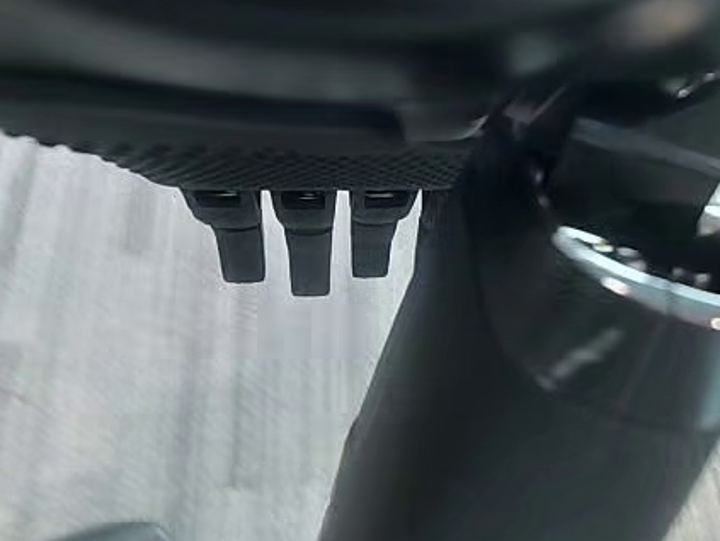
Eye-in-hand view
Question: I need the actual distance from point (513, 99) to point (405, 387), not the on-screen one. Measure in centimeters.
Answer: 4.6

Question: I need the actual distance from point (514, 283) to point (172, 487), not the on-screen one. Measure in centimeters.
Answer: 60.4

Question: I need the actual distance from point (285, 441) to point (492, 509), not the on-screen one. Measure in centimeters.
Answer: 56.5

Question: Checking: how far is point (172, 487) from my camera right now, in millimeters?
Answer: 576

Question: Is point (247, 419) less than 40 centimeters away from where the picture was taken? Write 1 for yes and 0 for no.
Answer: 0

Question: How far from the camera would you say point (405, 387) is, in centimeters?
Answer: 8.3

